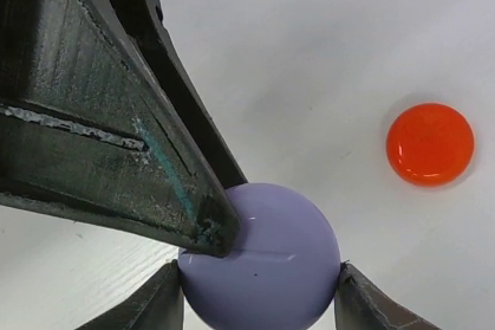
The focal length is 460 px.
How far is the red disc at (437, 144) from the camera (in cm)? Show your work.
Actual span ~ 4.8 cm
Endpoints: (386, 144), (473, 144)
Span in the image = 473 - 386 = 87 px
Depth = focal length * actual span / span in the image = 460 * 4.8 / 87 = 25.4 cm
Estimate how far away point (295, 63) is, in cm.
30.4
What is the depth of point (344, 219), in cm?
28.6
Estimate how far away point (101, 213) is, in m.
0.12
